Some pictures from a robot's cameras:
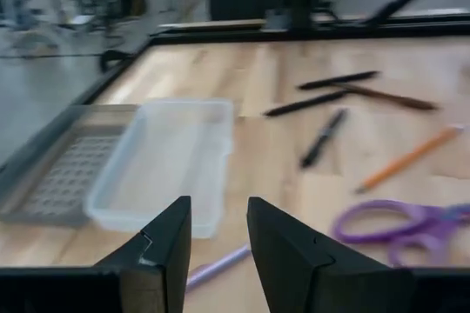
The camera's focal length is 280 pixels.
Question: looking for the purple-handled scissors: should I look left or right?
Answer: right

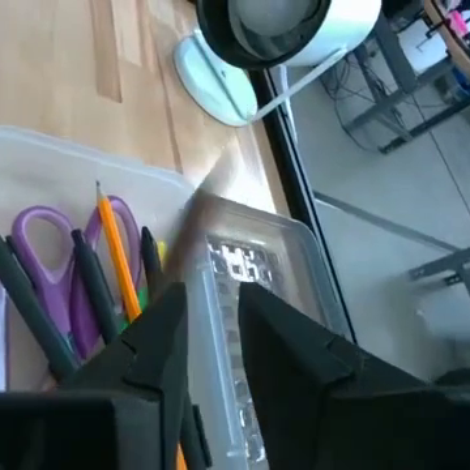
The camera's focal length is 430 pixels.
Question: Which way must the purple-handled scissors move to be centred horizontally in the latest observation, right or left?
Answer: right

